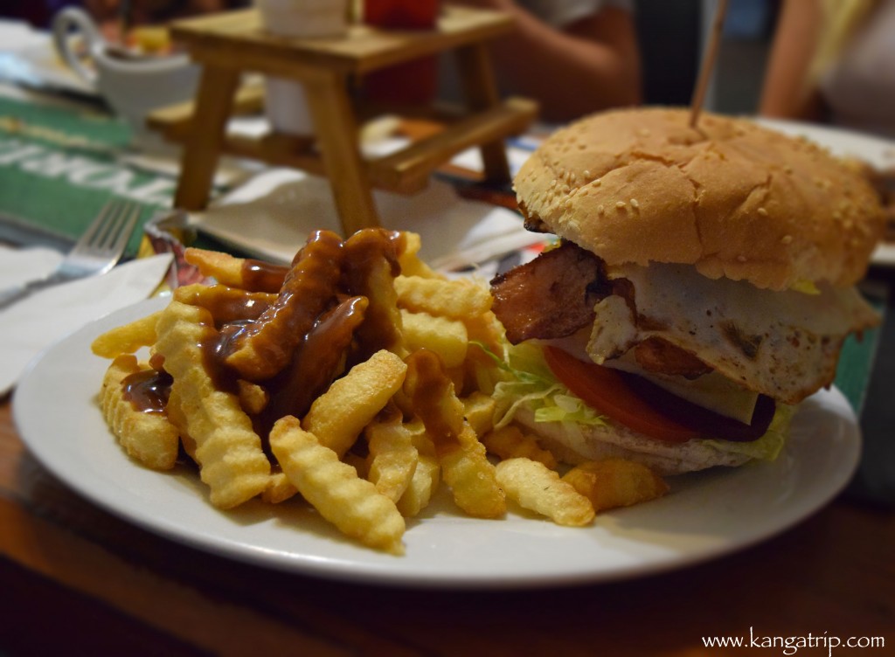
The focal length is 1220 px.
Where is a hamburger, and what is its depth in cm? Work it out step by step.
Location: (682, 287)
Endpoints: (502, 422), (843, 161)
Apparent size = √((843 - 502)² + (422 - 161)²) = 429 px
True size ≈ 15.1 cm
Distance = focal length × true size / apparent size = 1220 × 15.1 / 429 = 42.9 cm
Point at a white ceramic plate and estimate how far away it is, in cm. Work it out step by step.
Location: (440, 531)
Endpoints: (26, 443), (822, 506)
Apparent size = √((822 - 26)² + (506 - 443)²) = 798 px
True size ≈ 24.3 cm
Distance = focal length × true size / apparent size = 1220 × 24.3 / 798 = 37.2 cm
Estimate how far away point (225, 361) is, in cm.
37.7
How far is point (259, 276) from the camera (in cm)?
41.2
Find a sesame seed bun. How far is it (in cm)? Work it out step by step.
Location: (704, 198)
Endpoints: (522, 167), (884, 225)
Apparent size = √((884 - 522)² + (225 - 167)²) = 367 px
True size ≈ 12.9 cm
Distance = focal length × true size / apparent size = 1220 × 12.9 / 367 = 42.9 cm
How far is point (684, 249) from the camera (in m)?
0.412
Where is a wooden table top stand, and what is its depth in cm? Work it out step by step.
Location: (336, 105)
Endpoints: (151, 115), (535, 105)
Apparent size = √((535 - 151)² + (115 - 105)²) = 384 px
True size ≈ 18.8 cm
Distance = focal length × true size / apparent size = 1220 × 18.8 / 384 = 59.7 cm
